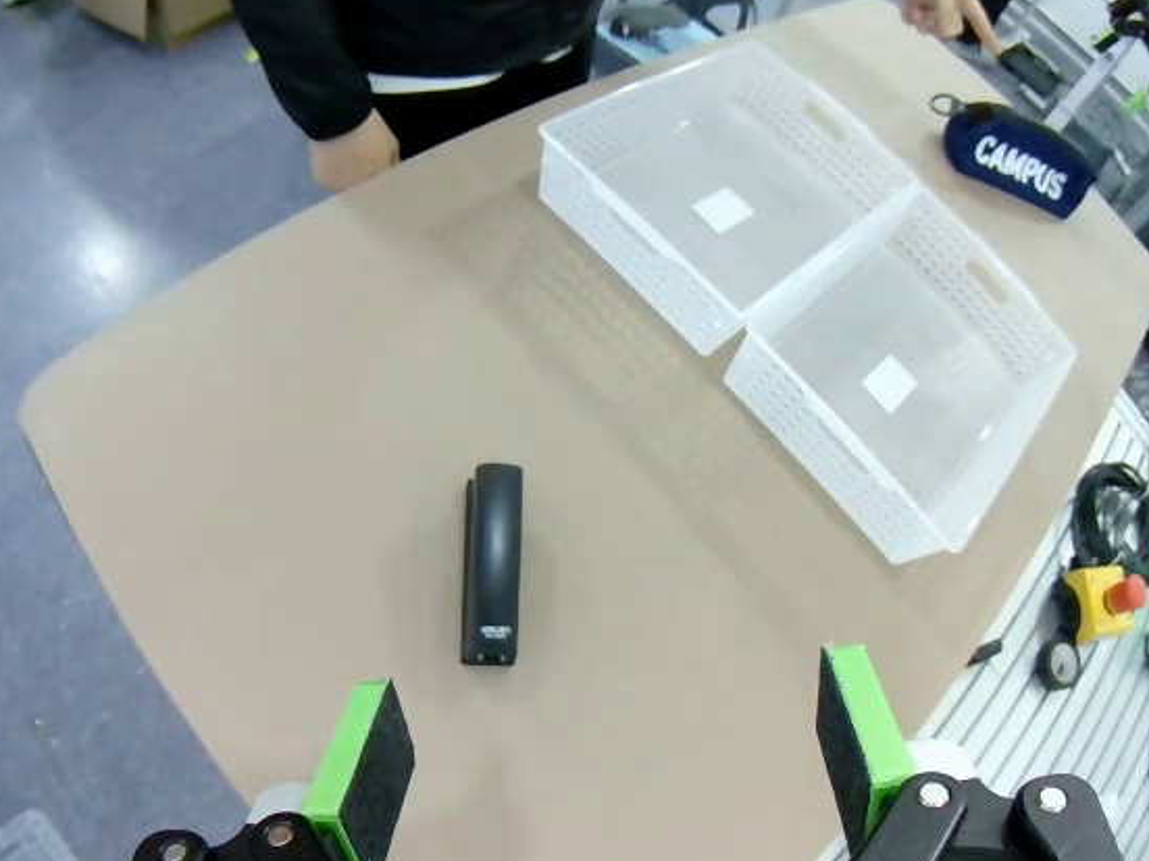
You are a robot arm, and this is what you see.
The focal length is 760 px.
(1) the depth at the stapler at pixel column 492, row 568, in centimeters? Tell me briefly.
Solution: From the lens, the stapler at pixel column 492, row 568 is about 42.0 cm away.
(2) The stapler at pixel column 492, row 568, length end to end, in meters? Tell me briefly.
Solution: Measured end to end, the stapler at pixel column 492, row 568 is approximately 0.115 m.
